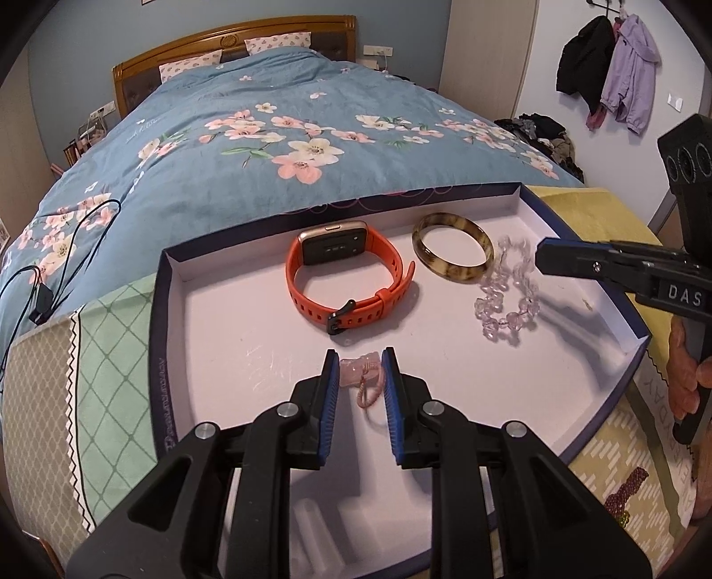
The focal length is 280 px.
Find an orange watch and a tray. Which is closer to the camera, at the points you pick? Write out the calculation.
Orange watch: pixel (345, 240), depth ≈ 16.3 cm
Tray: pixel (231, 346), depth ≈ 13.4 cm
Depths: 13.4 < 16.3
Closer: tray
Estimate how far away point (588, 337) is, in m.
0.149
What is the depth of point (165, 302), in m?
0.124
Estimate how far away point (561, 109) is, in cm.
106.3
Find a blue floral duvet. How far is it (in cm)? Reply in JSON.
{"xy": [280, 129], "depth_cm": 46.2}
